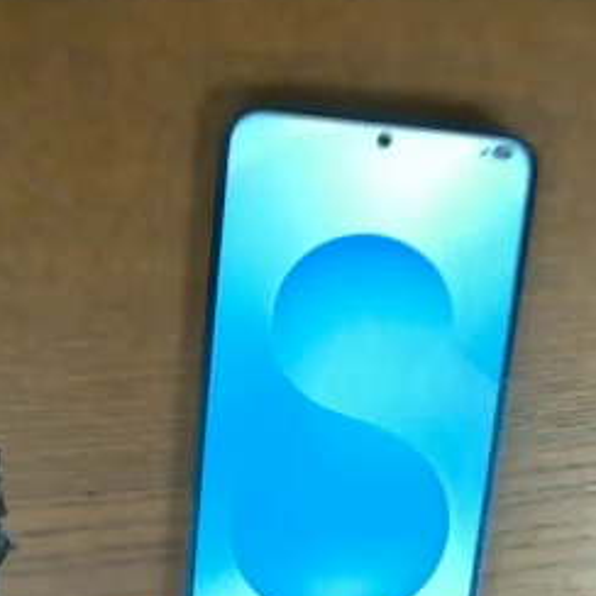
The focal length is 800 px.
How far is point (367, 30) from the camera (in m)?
0.19
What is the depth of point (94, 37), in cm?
18.7
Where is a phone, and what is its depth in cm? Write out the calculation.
Pixel: (372, 211)
Edge pixels: (207, 386), (501, 412)
Apparent size = √((501 − 207)² + (412 − 386)²) = 295 px
Real size ≈ 7.4 cm
Depth = focal length × real size / apparent size = 800 × 7.4 / 295 = 20.1 cm
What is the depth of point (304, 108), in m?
0.19
